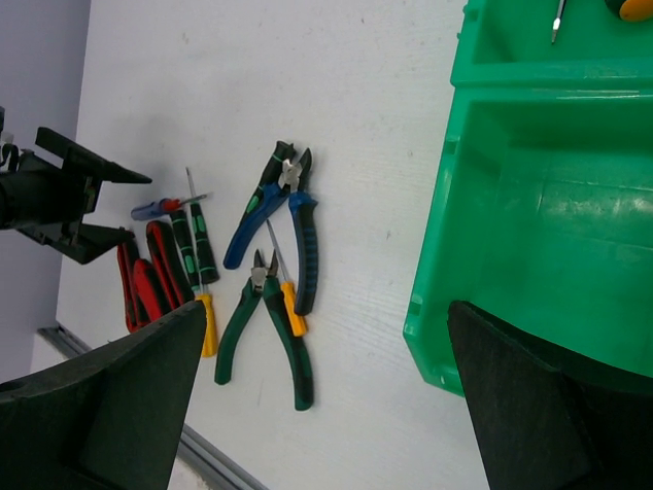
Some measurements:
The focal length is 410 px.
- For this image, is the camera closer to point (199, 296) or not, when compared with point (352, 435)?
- no
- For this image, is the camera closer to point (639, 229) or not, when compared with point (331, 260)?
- yes
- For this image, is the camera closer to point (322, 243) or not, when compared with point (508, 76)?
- no
